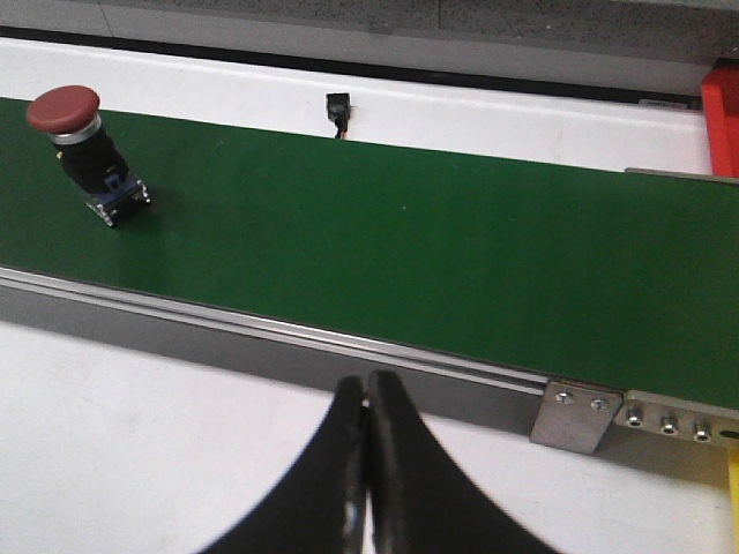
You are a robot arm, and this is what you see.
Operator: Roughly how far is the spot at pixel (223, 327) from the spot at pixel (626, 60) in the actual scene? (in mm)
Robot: That's roughly 388 mm.
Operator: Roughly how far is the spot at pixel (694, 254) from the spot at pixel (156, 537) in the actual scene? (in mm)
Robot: That's roughly 321 mm.
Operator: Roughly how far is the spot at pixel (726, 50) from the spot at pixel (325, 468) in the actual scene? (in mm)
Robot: That's roughly 485 mm.
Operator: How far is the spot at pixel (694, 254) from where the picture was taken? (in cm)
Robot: Its depth is about 30.4 cm.
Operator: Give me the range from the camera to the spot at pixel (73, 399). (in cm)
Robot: Approximately 35.7 cm.
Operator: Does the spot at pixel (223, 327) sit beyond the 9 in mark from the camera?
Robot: Yes
